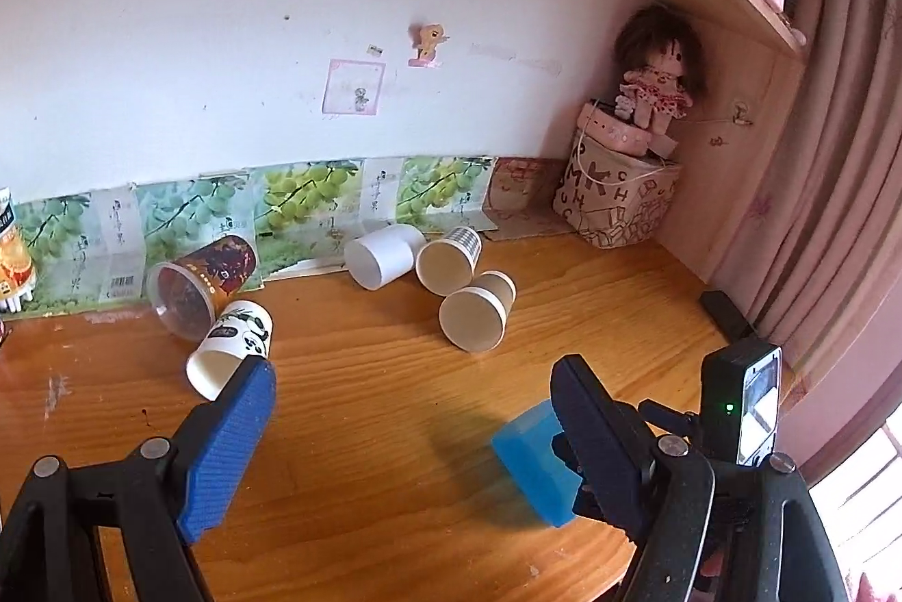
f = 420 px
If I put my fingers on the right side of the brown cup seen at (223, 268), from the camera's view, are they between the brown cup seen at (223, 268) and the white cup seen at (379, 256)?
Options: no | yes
yes
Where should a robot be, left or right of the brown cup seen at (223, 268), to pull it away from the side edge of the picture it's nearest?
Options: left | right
right
